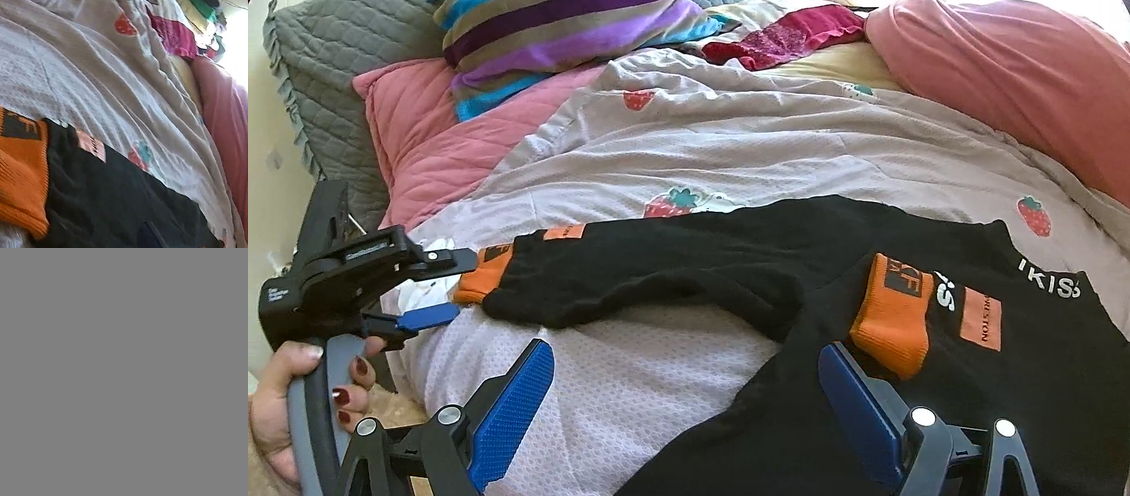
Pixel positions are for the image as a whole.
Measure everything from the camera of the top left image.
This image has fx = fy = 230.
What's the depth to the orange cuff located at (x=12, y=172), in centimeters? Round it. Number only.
12
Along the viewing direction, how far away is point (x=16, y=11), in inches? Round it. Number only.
8
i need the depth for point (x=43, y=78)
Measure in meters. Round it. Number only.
0.20
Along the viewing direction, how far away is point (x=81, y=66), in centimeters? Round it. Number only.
27
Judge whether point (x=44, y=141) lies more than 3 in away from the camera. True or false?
True
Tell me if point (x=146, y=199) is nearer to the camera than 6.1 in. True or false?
False
